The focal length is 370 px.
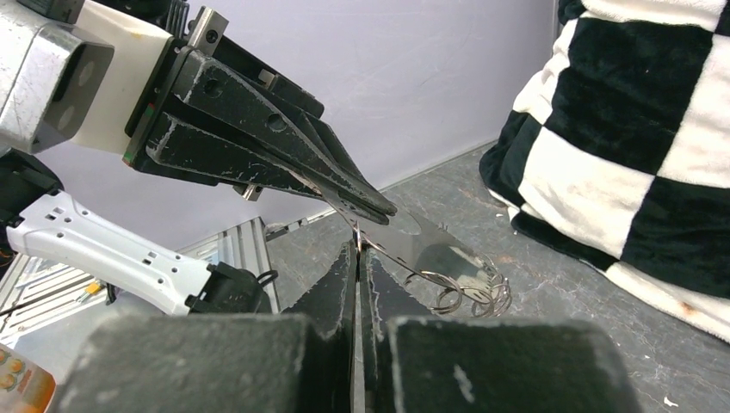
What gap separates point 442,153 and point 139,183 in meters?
0.609

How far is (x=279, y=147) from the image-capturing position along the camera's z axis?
0.178 meters

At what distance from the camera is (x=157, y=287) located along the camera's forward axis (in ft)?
1.328

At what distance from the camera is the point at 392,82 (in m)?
0.708

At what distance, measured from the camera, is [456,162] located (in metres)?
0.746

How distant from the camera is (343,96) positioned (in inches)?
27.24

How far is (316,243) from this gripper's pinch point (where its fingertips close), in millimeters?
524

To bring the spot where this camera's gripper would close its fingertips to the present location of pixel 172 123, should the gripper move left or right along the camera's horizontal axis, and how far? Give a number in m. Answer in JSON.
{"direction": "left", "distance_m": 0.078}

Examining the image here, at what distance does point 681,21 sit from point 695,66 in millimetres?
47

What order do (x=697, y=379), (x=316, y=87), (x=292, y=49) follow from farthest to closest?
(x=316, y=87)
(x=292, y=49)
(x=697, y=379)

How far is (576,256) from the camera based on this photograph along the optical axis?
0.503 metres

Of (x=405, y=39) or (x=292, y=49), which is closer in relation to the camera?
(x=292, y=49)

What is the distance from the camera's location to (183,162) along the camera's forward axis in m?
0.163

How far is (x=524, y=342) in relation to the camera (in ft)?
0.104

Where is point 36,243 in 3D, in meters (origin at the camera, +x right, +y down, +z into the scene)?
(-0.332, 0.036, 0.375)

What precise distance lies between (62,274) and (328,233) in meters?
0.588

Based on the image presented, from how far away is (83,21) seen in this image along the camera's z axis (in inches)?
4.92

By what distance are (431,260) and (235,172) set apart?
0.358ft

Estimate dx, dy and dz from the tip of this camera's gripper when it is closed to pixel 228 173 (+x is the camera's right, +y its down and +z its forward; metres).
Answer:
(-0.062, -0.033, 0.027)

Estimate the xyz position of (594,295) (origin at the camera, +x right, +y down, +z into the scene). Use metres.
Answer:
(0.289, 0.110, 0.462)

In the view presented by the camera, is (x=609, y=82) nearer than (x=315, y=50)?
Yes

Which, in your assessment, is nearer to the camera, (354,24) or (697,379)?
(697,379)

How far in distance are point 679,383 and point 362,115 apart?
1.949 ft

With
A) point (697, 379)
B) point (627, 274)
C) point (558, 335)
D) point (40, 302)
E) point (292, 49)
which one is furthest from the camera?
point (40, 302)

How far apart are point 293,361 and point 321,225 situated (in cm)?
67.4

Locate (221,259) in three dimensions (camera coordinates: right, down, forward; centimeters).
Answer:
(-26.5, 9.7, 69.4)

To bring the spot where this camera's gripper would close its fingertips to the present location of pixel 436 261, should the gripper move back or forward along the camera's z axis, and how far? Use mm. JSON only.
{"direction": "forward", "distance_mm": 49}
